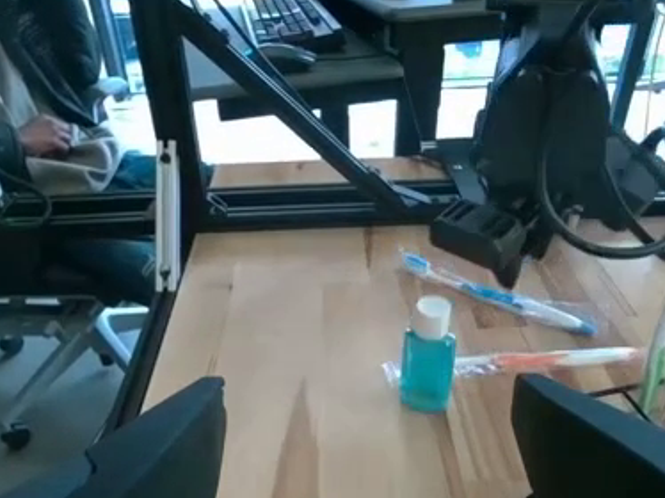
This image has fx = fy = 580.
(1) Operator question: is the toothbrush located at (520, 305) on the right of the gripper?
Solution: yes
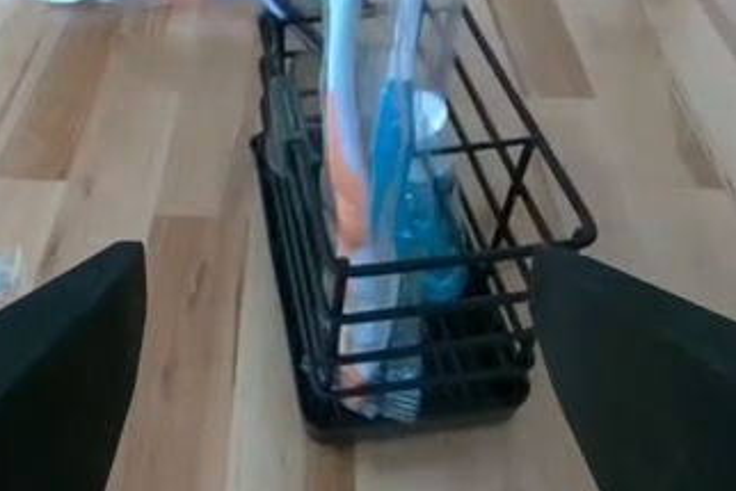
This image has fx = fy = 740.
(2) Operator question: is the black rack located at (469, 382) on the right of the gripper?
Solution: yes
